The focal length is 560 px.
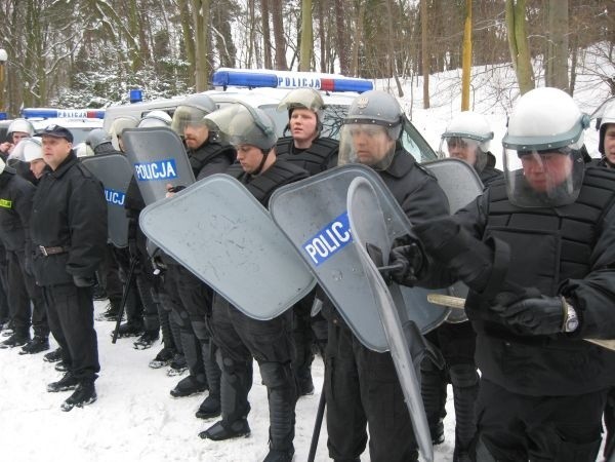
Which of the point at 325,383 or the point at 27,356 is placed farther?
the point at 27,356

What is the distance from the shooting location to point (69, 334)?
13.3 feet

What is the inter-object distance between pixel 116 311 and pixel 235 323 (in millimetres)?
3685

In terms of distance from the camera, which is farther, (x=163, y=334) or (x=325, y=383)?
(x=163, y=334)

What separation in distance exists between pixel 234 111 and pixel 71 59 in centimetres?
2487

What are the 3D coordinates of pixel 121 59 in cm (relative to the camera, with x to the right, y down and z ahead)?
(-755, -697, 2277)

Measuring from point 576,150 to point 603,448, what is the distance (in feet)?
7.22

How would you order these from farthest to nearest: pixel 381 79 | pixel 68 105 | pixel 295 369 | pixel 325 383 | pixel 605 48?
pixel 381 79 → pixel 68 105 → pixel 605 48 → pixel 295 369 → pixel 325 383

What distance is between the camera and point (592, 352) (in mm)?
1946

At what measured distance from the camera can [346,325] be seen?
2471 mm

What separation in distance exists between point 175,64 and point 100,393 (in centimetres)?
1975

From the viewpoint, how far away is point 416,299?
2.45 m

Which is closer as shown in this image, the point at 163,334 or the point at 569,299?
the point at 569,299

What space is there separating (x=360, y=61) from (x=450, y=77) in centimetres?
641

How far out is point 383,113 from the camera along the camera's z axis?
2.44 m

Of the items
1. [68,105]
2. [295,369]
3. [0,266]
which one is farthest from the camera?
[68,105]

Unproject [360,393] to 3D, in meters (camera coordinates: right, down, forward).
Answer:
(0.24, 0.74, 2.57)

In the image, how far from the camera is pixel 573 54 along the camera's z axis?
16.8 metres

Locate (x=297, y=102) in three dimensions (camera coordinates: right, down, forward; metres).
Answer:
(-0.07, -0.86, 3.76)

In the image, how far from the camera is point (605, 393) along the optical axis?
2.08m

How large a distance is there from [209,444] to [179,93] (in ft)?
64.5

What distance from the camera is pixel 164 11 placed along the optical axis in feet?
77.5

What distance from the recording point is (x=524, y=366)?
200 cm
